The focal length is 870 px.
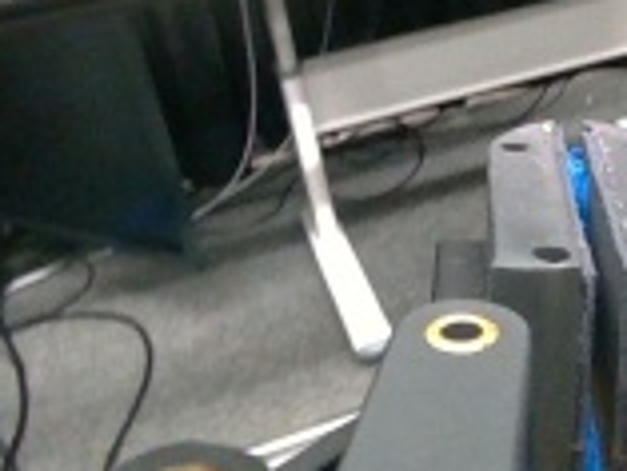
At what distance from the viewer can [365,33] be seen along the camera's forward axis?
1.91m

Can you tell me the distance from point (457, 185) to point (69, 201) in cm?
75.7

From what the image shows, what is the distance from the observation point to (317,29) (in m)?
1.81

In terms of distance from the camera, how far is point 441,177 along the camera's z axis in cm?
188.5

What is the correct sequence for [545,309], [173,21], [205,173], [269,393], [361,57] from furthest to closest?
[205,173], [173,21], [361,57], [269,393], [545,309]

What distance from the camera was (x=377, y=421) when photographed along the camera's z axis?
0.06 m

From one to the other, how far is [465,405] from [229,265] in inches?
67.87

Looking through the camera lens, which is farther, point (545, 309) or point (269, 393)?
point (269, 393)

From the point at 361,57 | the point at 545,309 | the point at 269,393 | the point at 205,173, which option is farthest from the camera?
the point at 205,173

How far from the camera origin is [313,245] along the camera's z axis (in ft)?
5.79

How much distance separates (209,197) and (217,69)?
0.916ft

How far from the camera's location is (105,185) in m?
1.61

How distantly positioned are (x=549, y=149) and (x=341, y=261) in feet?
5.02

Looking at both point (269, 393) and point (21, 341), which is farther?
point (21, 341)

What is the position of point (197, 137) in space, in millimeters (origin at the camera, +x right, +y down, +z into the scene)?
(-241, -215, 1941)

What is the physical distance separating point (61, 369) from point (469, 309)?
162.4 cm

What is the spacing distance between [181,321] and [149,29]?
1.962 ft

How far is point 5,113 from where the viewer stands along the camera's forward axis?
1687 mm

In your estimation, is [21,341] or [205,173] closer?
[21,341]

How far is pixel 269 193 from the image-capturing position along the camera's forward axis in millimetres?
1982

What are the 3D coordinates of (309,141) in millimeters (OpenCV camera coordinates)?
(-3, -171, 1590)

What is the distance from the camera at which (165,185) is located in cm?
150.7

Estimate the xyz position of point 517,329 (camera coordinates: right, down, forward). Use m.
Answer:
(0.017, 0.008, 0.071)
